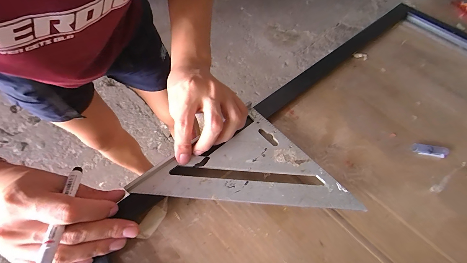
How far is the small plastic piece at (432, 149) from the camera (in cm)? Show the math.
Edges: (411, 147), (448, 153)
True size ≈ 5.2 cm
Size in the image = √((448 − 411)² + (153 − 147)²) = 37 px
Focal length ≈ 230 px
Distance from the camera = focal length × true size / size in the image = 230 × 5.2 / 37 = 32.3 cm
